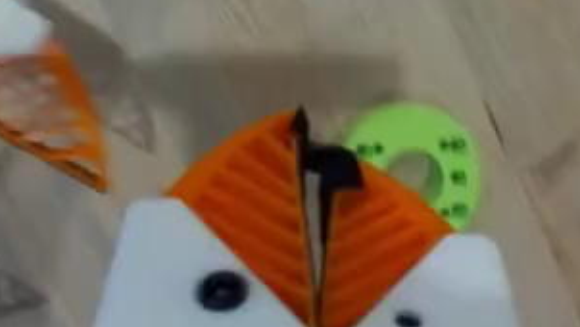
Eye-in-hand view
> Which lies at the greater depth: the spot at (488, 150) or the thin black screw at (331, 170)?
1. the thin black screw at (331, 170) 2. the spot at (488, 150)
2
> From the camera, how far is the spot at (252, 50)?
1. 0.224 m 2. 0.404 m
2
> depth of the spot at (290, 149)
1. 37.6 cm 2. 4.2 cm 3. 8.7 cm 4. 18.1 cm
4
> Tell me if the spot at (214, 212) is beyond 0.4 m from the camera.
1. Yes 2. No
2
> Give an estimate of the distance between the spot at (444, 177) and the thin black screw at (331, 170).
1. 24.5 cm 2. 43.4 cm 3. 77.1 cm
1
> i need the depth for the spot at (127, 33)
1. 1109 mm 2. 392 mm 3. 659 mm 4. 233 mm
2
